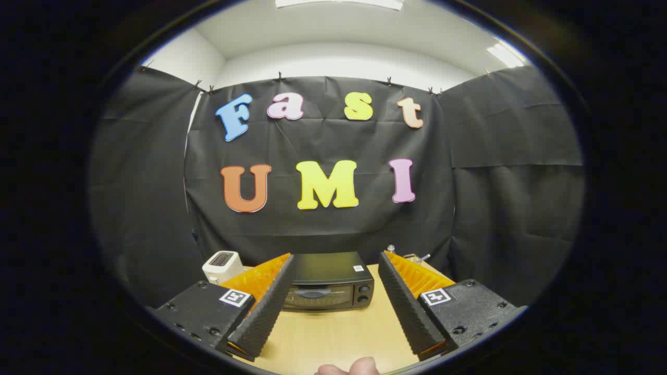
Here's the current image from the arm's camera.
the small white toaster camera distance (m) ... 0.516
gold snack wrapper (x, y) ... Can't see any gold snack wrapper
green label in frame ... False
